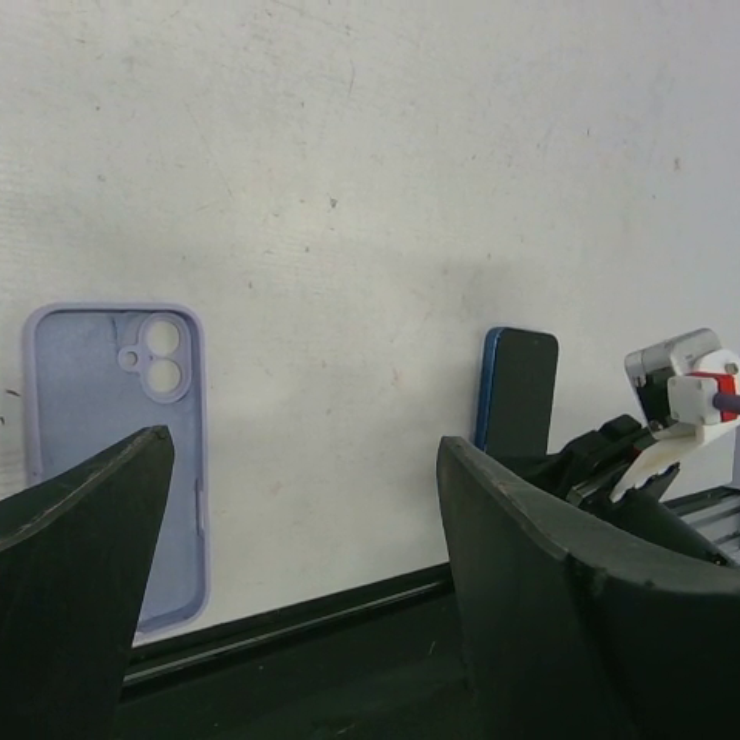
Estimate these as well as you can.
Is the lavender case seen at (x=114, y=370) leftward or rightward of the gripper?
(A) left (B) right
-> A
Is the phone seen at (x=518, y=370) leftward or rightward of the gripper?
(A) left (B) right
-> B
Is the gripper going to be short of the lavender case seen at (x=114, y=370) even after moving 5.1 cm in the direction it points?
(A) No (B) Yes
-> B
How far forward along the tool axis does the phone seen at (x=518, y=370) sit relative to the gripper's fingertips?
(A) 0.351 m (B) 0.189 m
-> B
